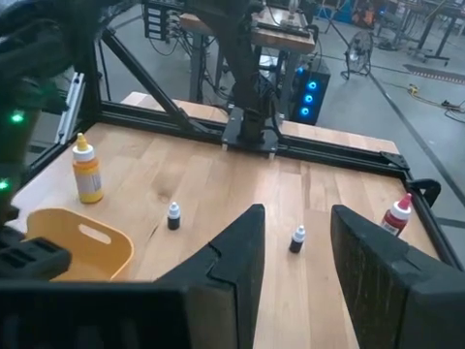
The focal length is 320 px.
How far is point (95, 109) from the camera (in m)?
0.69
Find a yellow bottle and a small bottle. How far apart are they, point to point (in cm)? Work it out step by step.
Yellow bottle: at (86, 170), depth: about 46.9 cm
Small bottle: at (396, 217), depth: about 48.8 cm
Gap across the image: about 47.7 cm
Depth gap = 48.8 - 46.9 = 1.9 cm
Distance = sqrt(gap across the image^2 + depth gap^2) = sqrt(47.7^2 + 1.9^2) = 47.7 cm
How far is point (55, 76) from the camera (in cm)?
24.6
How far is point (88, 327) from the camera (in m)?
0.04
